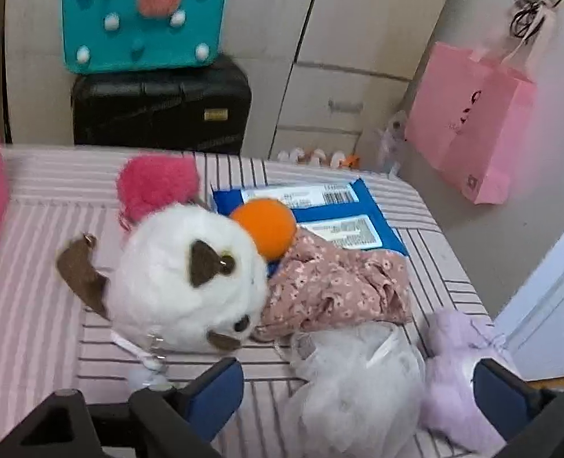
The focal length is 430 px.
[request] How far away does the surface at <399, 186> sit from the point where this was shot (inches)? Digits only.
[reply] 16.3
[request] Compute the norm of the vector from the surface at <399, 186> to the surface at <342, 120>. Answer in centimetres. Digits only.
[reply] 81.6
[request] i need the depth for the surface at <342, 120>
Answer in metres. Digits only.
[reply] 1.186
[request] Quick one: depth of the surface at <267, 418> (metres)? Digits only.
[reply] 0.211
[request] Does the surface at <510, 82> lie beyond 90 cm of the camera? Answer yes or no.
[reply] no
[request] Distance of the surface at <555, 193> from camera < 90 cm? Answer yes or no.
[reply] yes
